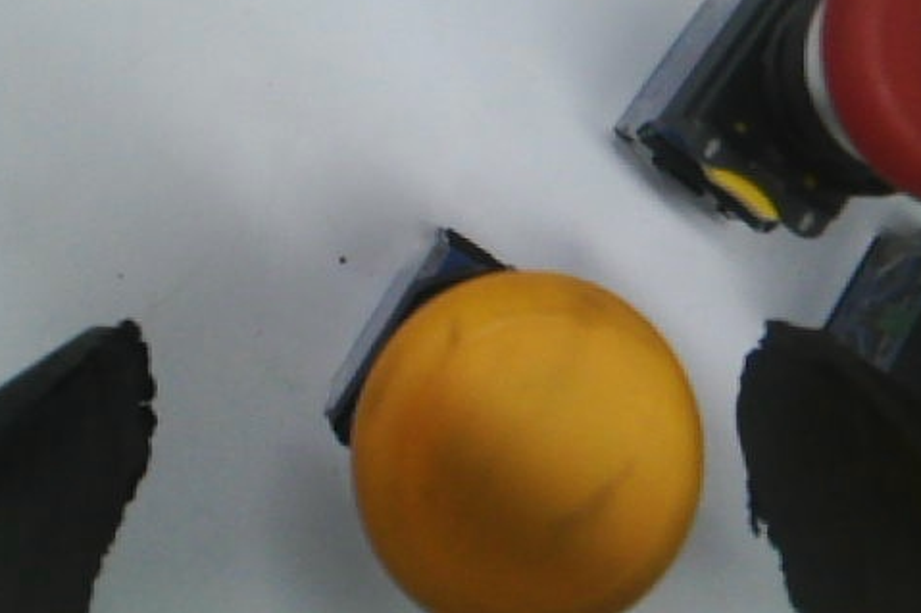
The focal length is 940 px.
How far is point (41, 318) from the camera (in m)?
0.16
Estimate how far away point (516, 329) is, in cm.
9.9
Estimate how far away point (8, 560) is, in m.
0.08
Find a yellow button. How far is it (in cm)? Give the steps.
Location: (529, 427)
Edges: (354, 456), (700, 456)
Span in the image = 700 - 354 = 346 px
True span ≈ 3.7 cm
Depth = focal length * true span / span in the image = 940 * 3.7 / 346 = 10.1 cm
